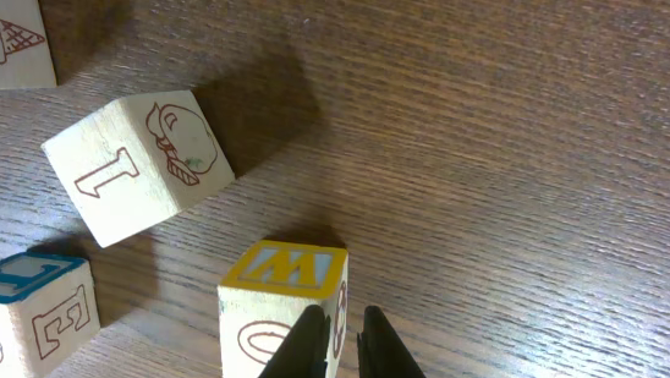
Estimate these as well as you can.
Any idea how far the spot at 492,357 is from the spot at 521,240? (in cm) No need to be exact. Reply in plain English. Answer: Around 4cm.
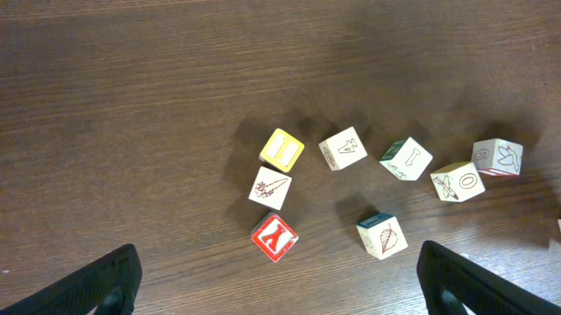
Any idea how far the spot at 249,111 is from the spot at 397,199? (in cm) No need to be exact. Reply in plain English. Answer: Around 18cm.
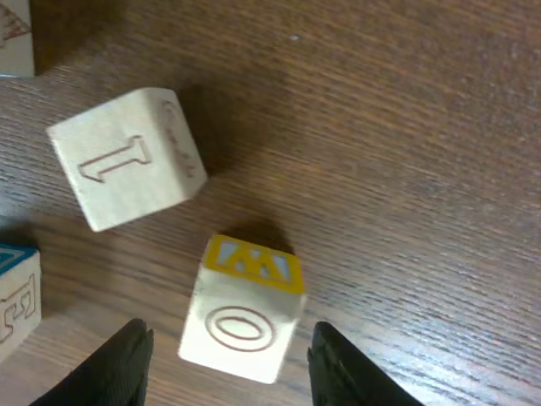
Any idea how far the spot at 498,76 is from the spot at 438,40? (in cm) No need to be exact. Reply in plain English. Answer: Around 2cm.
